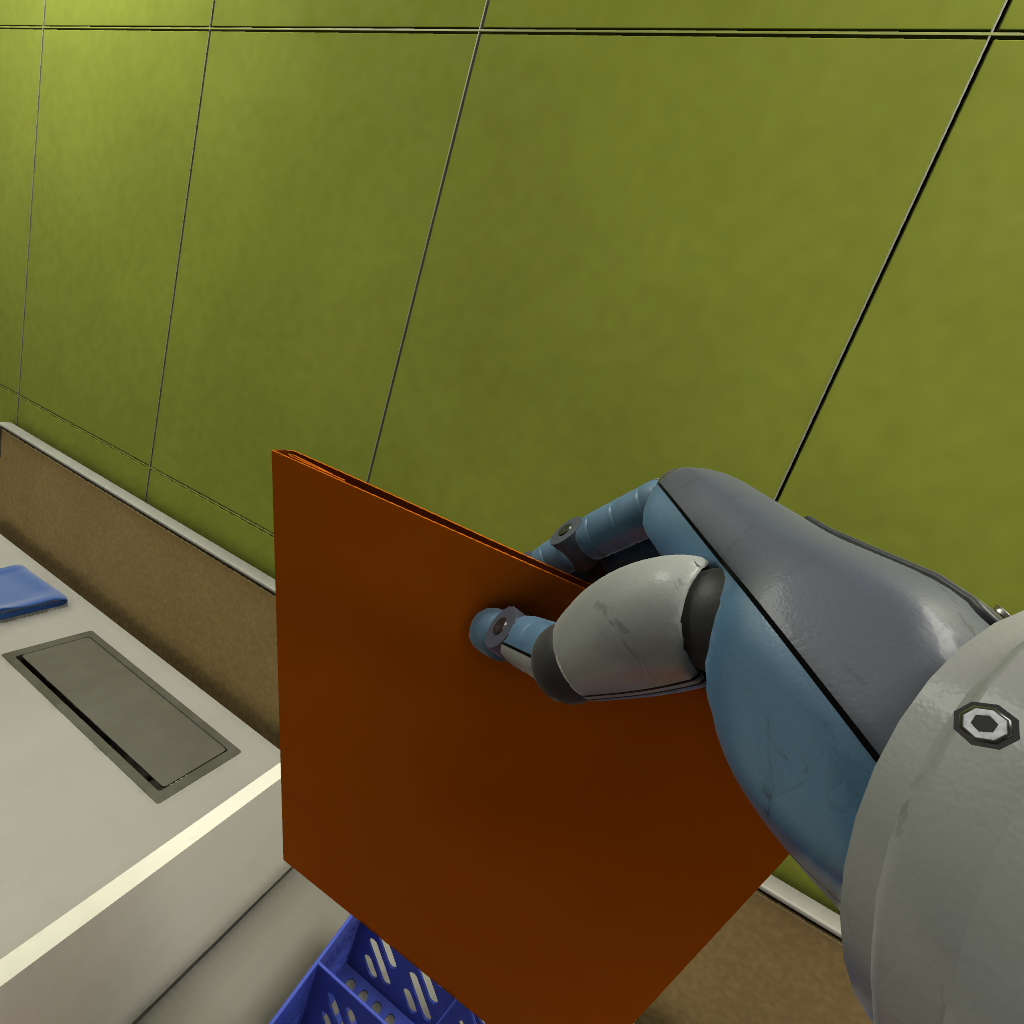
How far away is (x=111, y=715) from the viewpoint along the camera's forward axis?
27.58 inches

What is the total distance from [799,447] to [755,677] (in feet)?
1.65

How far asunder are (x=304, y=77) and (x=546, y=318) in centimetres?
55.7

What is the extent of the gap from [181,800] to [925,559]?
956 millimetres

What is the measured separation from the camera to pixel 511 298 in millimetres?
572

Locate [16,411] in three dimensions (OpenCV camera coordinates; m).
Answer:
(-1.212, -0.246, 1.078)

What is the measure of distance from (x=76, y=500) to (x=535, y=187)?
44.46 inches

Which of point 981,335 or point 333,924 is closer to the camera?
point 981,335

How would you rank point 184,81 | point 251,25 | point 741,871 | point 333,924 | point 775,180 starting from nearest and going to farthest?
point 741,871
point 775,180
point 333,924
point 251,25
point 184,81

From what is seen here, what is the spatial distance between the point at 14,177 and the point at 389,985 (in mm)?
1686

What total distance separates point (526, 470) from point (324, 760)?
1.363ft

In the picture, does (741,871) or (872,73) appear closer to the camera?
(741,871)

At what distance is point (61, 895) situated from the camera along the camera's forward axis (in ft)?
1.59

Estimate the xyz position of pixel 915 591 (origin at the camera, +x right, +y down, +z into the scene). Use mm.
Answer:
(51, 10, 56)

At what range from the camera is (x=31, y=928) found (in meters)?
0.45

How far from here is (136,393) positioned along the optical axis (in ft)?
2.92

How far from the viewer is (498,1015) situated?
0.25 m

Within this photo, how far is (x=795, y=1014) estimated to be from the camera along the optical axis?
0.49 m

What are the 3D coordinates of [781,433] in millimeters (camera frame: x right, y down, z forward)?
(288, -84, 471)

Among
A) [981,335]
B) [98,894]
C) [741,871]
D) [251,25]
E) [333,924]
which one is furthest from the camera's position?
[251,25]

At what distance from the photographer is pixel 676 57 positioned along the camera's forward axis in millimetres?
478

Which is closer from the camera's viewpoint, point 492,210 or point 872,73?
point 872,73

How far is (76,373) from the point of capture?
3.167ft
